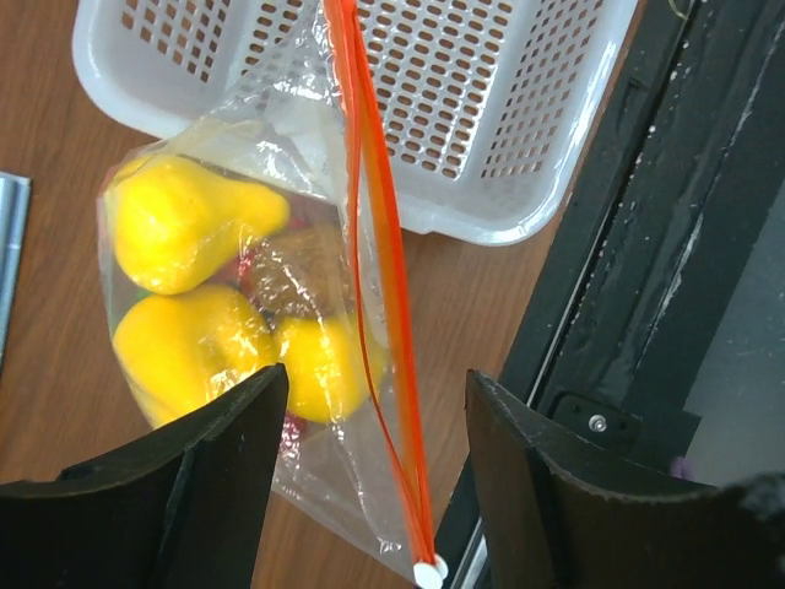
Query: After turning the image 90 degrees clockwise, is the orange zip strip below or above the yellow fruit at (187, 346)?
Result: below
Query: If the picture were rotated 90 degrees clockwise, would the orange zip strip appear below or above the yellow fruit at (187, 346)?
Result: below
